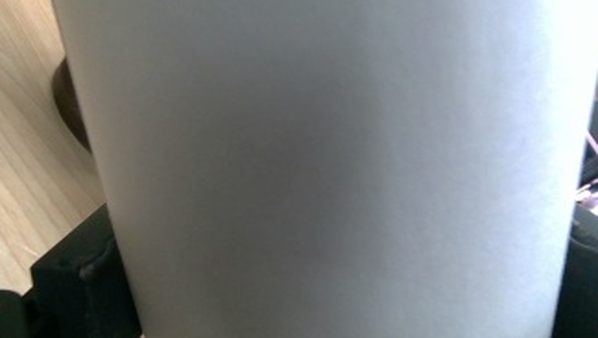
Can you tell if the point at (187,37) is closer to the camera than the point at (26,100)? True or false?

true

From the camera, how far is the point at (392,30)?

4.0 cm

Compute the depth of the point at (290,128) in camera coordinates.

4.4 cm

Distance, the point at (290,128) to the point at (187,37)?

1.4 cm

